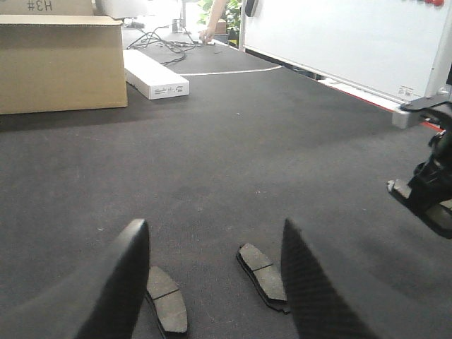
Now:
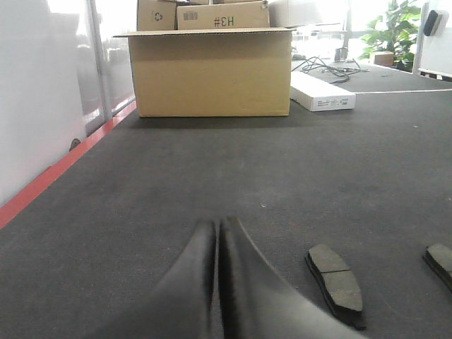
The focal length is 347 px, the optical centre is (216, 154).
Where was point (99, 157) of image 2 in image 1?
out of view
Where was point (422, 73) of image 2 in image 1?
[246, 50]
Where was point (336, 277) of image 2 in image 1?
[166, 301]
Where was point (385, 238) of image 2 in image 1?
[209, 243]
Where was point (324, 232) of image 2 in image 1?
[159, 248]
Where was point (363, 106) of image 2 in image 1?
[197, 92]
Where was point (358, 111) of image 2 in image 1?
[192, 98]
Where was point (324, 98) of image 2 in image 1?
[160, 86]
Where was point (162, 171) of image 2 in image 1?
out of view
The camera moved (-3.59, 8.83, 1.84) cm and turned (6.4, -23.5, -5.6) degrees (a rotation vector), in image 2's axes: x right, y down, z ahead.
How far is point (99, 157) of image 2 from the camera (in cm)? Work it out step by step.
Same point in image 1: out of view, so can't triangulate
Estimated depth: about 74.9 cm
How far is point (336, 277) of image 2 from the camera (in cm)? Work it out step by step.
Same point in image 1: (166, 301)
Lens distortion: small
Corrected for the turn = (166, 301) rotated by (-6.4, 23.5, 5.6) degrees = (295, 354)
Disparity in y = 354 - 277 = 77 px
Pixels from centre = 354 - 154 = 200 px
Depth = (focal length * move down - pixels from centre * move ahead) / disparity = (347 * 8.83 - 200 * 1.84) / 77 = (3064.01 - 368) / 77 = 2696.01 / 77 = 35.0 cm
